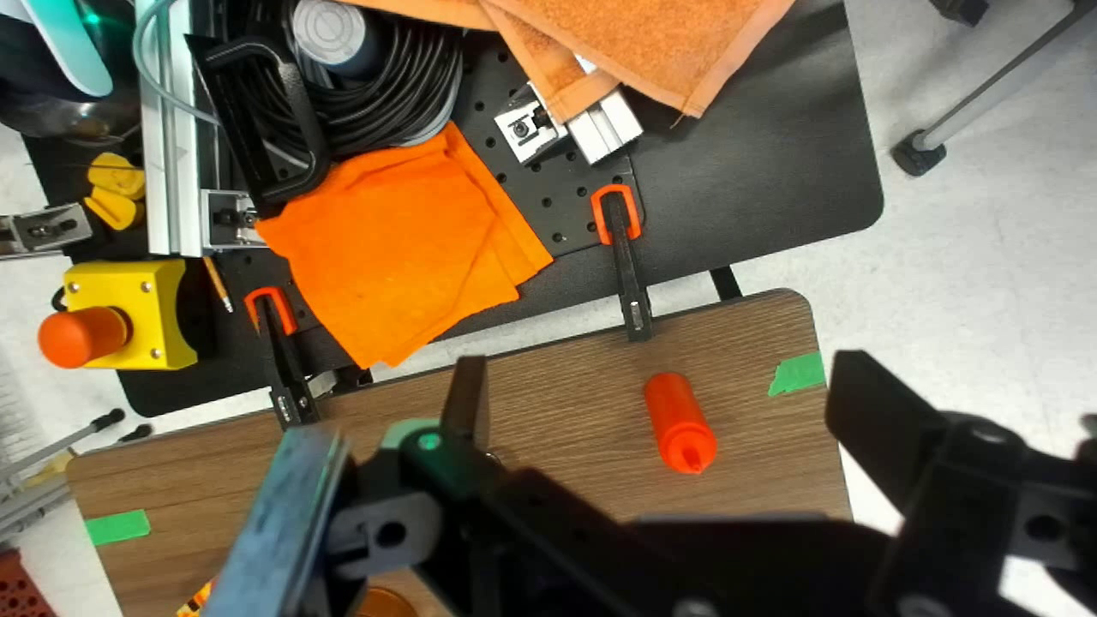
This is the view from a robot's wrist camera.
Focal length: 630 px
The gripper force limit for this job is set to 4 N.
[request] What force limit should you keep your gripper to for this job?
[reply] My gripper force limit for this job is 4 N.
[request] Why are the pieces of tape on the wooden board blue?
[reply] The pieces of tape on the wooden board are green, not blue.
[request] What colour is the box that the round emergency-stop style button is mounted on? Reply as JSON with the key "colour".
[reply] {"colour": "yellow"}
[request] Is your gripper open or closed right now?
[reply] Open
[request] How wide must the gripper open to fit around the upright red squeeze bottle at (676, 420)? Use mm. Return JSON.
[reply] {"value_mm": 34}
